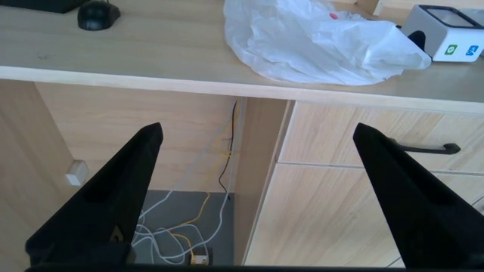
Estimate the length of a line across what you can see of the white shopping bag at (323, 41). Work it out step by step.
Physical span ≈ 25.5 cm
Opposite edges: (224, 36), (419, 47)
Span in the image = √((419 - 224)² + (47 - 36)²) = 195 px
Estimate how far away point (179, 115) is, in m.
0.895
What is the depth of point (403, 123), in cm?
35.3
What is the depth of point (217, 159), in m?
1.065
